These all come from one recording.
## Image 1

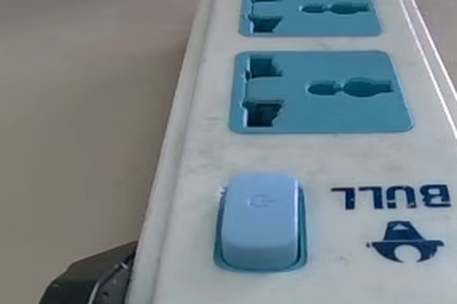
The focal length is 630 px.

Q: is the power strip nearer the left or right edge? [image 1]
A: right
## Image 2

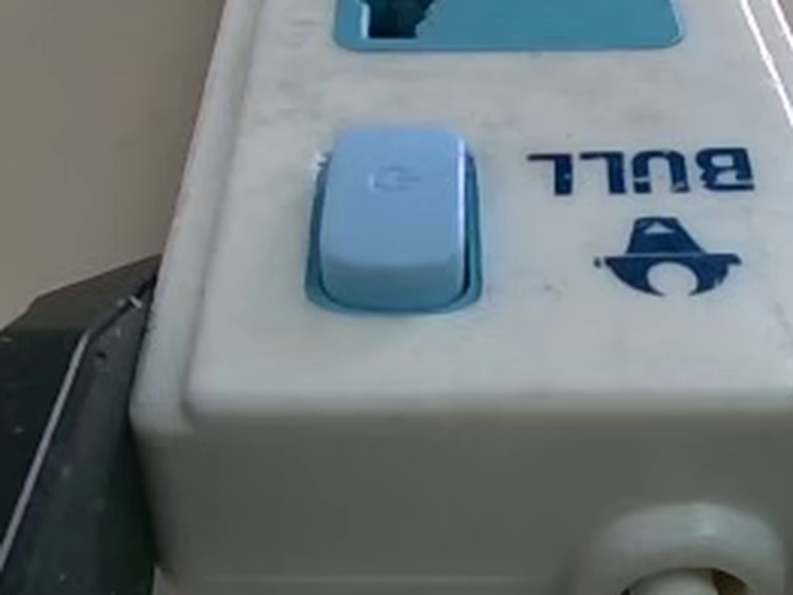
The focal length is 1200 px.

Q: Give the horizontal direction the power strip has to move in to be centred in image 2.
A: left
